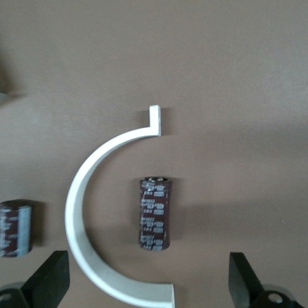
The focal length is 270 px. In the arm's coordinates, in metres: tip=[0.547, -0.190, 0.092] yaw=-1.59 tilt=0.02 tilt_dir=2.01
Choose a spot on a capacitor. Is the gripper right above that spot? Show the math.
Capacitor: at (154, 213)
Where the gripper would land: (155, 227)
Gap right in the image ≈ 0.000 m
Gap up in the image ≈ 0.012 m
Image right, in the arm's axes = (cos(yaw), sin(yaw)) = (cos(-1.59), sin(-1.59)) = (-0.019, -1.000)
Image up, in the arm's axes = (-sin(yaw), cos(yaw)) = (1.000, -0.019)
Move = gap right × image right + gap up × image up = 0.000 × (-0.019, -1.000) + 0.012 × (1.000, -0.019) = (0.012, 0.000) m
Goal = tip + move = (0.547, -0.190) + (0.012, 0.000) = (0.559, -0.190) m
Length of the move = √(0.012² + 0.000²) = 0.012 m
Lined up (within 0.02 m)? 0.012 < 0.02, so yes
